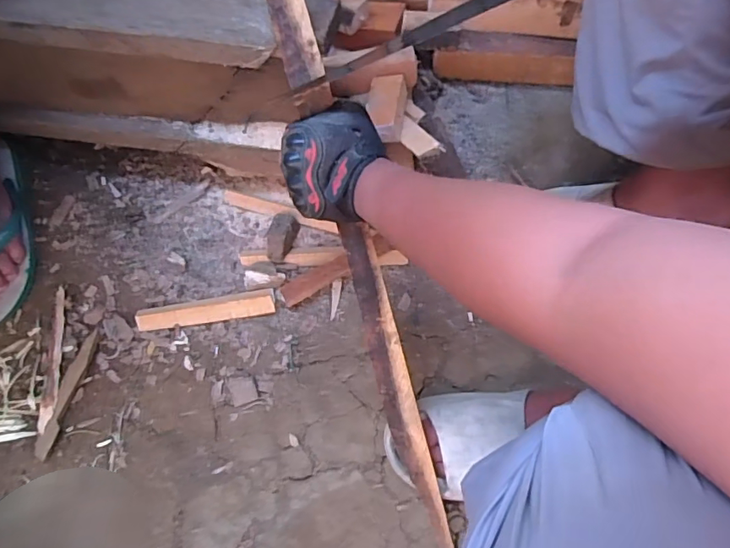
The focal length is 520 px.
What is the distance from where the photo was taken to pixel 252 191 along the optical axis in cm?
72.8

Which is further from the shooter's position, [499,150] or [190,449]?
[499,150]

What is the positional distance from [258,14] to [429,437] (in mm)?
503

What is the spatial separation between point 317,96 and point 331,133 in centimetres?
5.4

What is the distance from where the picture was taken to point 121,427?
0.66 metres

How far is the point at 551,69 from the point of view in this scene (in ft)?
2.33

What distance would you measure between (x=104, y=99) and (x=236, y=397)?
409mm

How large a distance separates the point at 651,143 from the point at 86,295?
27.92 inches

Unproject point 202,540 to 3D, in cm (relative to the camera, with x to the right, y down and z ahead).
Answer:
(-19.6, 32.2, 62.3)

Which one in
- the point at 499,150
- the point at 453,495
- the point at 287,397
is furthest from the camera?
the point at 499,150

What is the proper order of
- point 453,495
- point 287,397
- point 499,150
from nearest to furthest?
1. point 453,495
2. point 287,397
3. point 499,150

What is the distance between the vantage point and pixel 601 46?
1.815ft

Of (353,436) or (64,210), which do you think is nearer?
(353,436)

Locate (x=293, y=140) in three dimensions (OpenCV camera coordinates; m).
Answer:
(-0.069, -0.129, 0.500)

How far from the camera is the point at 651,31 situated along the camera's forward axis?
0.48 m

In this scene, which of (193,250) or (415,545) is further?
(193,250)

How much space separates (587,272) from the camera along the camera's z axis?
25.0cm

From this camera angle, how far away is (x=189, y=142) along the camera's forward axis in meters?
0.64

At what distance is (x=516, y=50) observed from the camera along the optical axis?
69.1cm

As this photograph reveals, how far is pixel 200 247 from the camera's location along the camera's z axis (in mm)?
709

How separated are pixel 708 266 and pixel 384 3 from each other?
0.63 metres

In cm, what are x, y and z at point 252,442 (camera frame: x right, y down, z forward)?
(-14.1, 21.1, 64.8)

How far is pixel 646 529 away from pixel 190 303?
1.968 feet
